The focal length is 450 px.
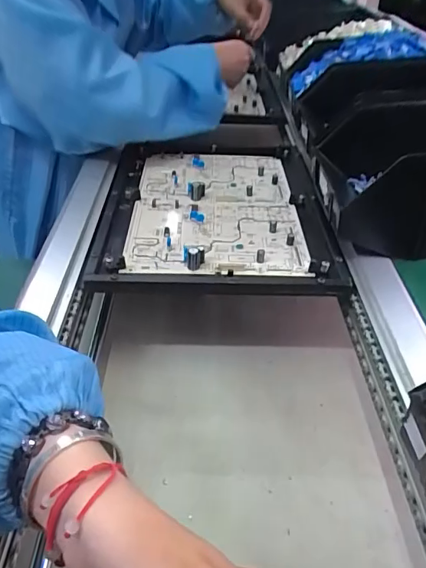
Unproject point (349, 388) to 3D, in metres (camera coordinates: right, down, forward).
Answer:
(0.146, 0.111, 0.475)

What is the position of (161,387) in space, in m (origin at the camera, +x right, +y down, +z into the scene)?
(-0.055, 0.110, 0.472)

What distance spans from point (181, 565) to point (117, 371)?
313 mm

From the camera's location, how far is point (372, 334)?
401 mm

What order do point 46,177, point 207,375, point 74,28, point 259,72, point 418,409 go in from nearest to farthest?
point 418,409 → point 207,375 → point 74,28 → point 46,177 → point 259,72

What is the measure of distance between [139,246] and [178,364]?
0.138 meters

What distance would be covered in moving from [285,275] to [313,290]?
0.117 ft

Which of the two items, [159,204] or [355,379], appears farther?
[159,204]

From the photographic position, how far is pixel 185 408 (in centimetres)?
45.2

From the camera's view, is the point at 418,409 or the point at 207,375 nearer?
the point at 418,409

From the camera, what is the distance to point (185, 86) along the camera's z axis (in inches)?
25.29

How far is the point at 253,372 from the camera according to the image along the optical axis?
1.594 ft

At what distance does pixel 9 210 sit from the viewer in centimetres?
71.6

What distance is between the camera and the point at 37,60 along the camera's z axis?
56.3 centimetres

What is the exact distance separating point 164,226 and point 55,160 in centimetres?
24.1

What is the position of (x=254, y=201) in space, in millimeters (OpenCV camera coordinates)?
(54, -107, 581)

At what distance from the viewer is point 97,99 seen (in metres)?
0.568

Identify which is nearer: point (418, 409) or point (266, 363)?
point (418, 409)

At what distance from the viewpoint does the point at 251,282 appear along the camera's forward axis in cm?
44.5

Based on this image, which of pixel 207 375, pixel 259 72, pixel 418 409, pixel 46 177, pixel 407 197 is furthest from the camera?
pixel 259 72

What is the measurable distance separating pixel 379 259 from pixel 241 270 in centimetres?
14.5

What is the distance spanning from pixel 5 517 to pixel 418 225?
0.419 m

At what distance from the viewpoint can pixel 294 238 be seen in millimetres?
497
